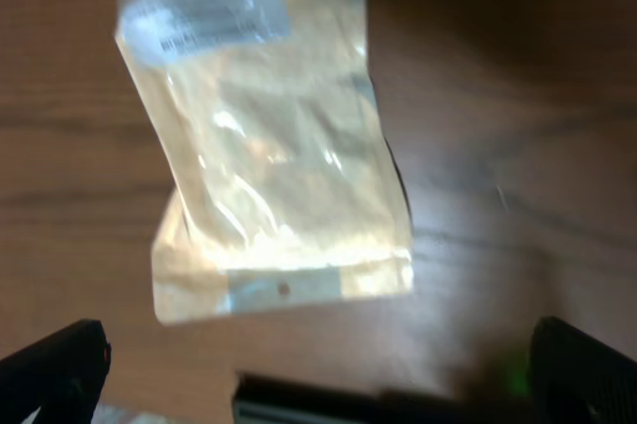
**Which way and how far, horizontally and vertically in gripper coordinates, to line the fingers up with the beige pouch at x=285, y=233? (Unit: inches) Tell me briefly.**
The gripper should go 0.2 in left and 1.7 in down.

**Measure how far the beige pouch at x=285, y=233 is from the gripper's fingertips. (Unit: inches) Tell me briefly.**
About 5.1 in from the beige pouch.

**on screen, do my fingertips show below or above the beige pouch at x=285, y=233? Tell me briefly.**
In the image, the fingertips are below the beige pouch at x=285, y=233.

